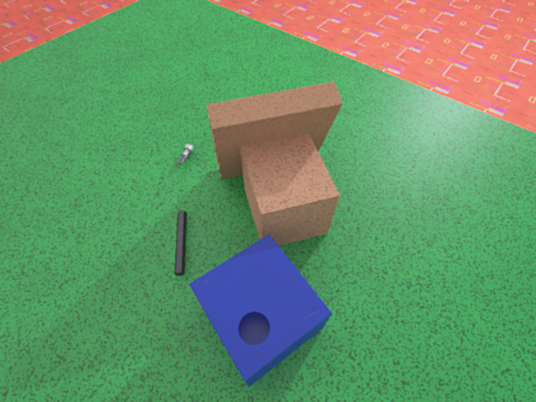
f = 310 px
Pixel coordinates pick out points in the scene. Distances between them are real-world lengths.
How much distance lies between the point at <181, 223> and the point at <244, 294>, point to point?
Roughly 0.112 m.
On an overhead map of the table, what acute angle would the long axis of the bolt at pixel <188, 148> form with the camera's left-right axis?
Roughly 70°.
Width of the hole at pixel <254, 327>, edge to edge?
Roughly 0.022 m.
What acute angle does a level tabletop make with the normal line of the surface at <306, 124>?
Roughly 17°.
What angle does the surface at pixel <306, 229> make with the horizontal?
Roughly 90°.
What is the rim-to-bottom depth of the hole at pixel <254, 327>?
Roughly 0.015 m.
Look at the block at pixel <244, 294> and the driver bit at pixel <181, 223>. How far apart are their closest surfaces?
Roughly 0.029 m.
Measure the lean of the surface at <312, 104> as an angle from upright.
Roughly 72°.
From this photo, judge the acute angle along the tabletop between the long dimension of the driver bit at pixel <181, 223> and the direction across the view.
Roughly 83°.
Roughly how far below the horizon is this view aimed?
Roughly 56°.
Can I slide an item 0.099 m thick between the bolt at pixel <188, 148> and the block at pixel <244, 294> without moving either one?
Yep.
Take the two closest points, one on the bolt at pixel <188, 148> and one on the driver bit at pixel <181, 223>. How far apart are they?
Roughly 0.064 m.
